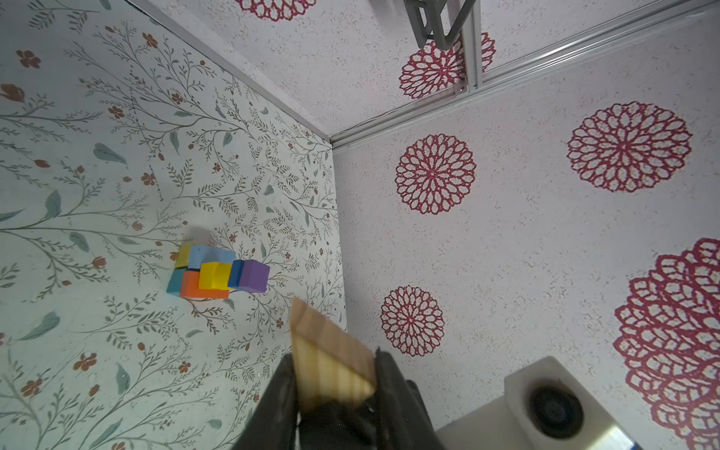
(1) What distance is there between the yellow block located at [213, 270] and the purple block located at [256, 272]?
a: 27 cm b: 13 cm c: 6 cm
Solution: c: 6 cm
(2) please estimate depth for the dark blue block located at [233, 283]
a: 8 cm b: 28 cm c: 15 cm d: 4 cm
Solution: b: 28 cm
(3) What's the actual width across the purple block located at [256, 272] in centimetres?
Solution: 3 cm
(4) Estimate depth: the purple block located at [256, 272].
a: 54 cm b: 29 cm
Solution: b: 29 cm
